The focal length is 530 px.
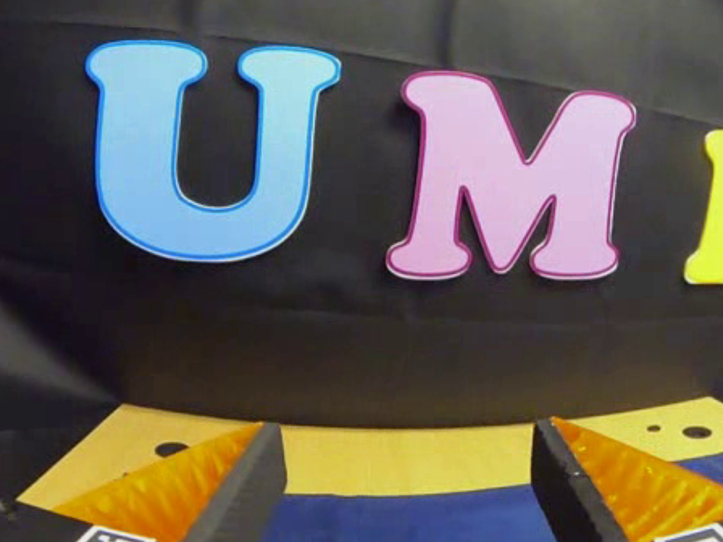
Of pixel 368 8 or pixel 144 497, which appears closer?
pixel 144 497

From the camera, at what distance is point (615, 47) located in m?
0.566

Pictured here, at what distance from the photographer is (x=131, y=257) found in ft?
2.037

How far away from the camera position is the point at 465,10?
546mm

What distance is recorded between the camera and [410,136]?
1.940 feet

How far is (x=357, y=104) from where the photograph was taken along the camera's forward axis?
0.579m

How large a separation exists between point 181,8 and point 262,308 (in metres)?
0.442

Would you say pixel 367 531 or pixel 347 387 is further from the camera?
pixel 347 387

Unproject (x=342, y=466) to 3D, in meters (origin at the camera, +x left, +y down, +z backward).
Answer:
(0.028, 0.285, -0.617)

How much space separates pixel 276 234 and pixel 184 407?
338 mm

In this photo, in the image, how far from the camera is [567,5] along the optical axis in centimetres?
54.7

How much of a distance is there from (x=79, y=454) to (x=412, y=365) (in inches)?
18.53

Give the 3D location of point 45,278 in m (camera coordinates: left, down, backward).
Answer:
(0.442, 0.029, -0.631)

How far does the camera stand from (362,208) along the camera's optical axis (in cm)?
61.8

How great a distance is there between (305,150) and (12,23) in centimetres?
48.1

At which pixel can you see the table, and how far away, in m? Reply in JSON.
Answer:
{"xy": [409, 460], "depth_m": 0.635}

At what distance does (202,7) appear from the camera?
52.5 cm
